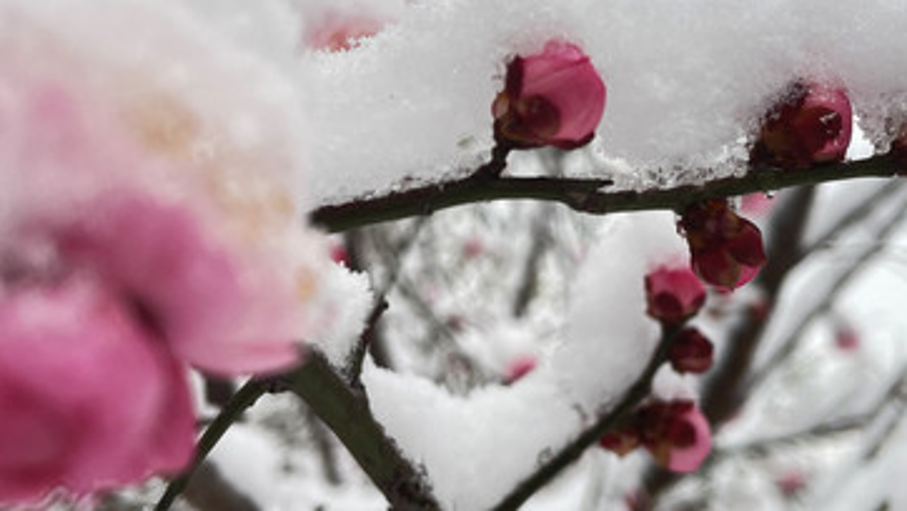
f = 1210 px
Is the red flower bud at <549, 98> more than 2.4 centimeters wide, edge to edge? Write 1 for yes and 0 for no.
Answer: 0
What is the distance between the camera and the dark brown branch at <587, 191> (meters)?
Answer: Somewhere near 0.111 meters.
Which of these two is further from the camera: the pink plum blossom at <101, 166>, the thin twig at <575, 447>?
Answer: The thin twig is the farther one.
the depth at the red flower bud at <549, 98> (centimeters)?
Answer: Looks like 10.3 centimeters.
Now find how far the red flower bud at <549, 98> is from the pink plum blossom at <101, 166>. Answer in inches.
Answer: They're about 1.8 inches apart.
